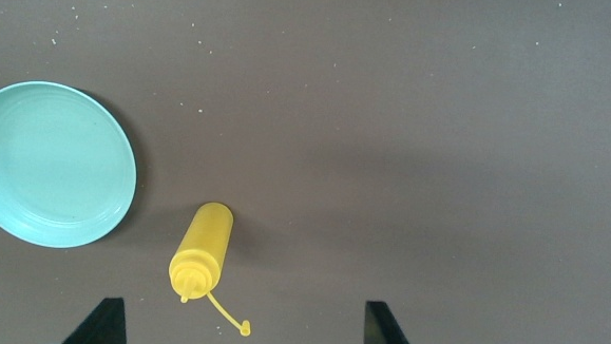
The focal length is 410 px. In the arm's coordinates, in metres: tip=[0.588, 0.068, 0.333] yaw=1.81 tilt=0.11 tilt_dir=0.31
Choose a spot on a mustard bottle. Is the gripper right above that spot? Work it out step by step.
Mustard bottle: at (202, 248)
Spot straight below the gripper: (261, 149)
Offset right in the image ≈ -0.055 m
Offset up in the image ≈ -0.071 m
Image right, in the arm's axes = (cos(yaw), sin(yaw)) = (cos(1.81), sin(1.81)) = (-0.237, 0.972)
Image up, in the arm's axes = (-sin(yaw), cos(yaw)) = (-0.972, -0.237)
Move = offset right · image right + offset up · image up = -0.055 · (-0.237, 0.972) + (-0.071) · (-0.972, -0.237) = (0.082, -0.037) m
New position = tip + move = (0.588, 0.068) + (0.082, -0.037) = (0.670, 0.031) m
Length of the move = √(0.082² + (-0.037)²) = 0.090 m
Lined up (within 0.02 m)? 0.090 ≥ 0.02, so no
